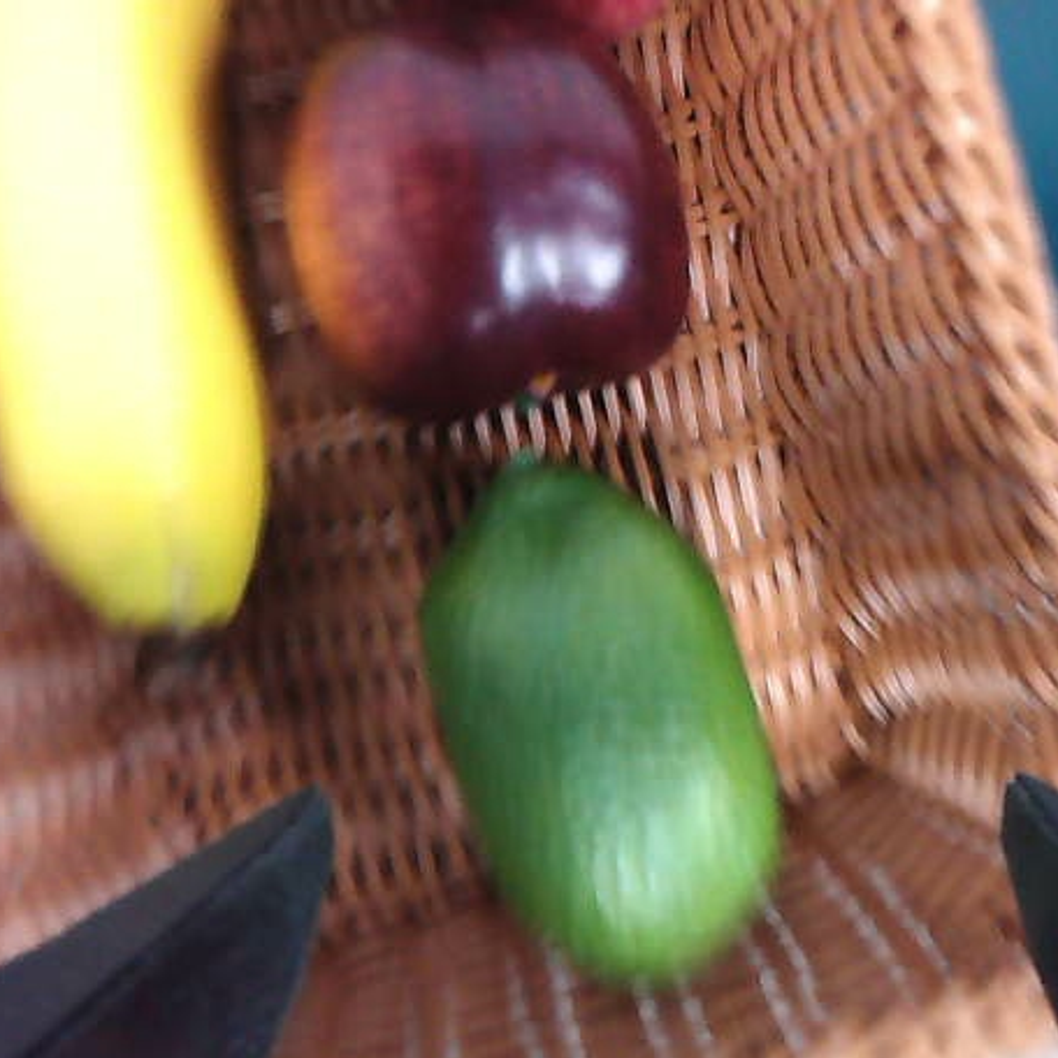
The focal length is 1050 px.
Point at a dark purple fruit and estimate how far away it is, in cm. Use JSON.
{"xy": [493, 221], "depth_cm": 15.5}
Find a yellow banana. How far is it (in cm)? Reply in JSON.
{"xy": [87, 302], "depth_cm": 16.2}
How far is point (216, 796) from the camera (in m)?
0.203
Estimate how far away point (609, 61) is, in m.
0.166
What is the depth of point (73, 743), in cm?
18.2
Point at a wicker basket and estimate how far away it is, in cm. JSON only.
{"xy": [887, 418], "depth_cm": 19.1}
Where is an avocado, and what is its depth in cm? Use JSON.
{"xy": [602, 718], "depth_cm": 15.5}
